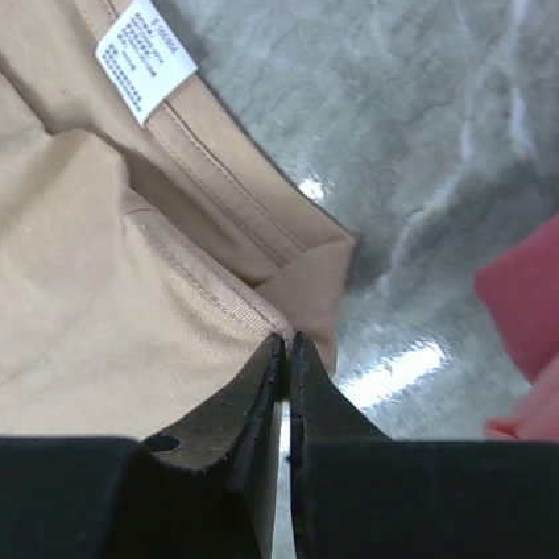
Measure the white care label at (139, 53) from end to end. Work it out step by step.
True span ≈ 3.2 cm
Edge pixels: (116, 22), (169, 95)
Span in the image = sqrt((169 - 116)^2 + (95 - 22)^2) = 90 px
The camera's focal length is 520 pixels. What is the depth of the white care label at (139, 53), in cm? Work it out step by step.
Distance from the camera = focal length * true span / span in the image = 520 * 3.2 / 90 = 18.5 cm
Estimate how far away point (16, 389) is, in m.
0.243
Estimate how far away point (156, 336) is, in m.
0.202
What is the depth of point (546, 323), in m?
0.136
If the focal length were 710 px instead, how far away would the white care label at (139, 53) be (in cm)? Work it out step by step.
Distance from the camera = focal length * true span / span in the image = 710 * 3.2 / 90 = 25.2 cm
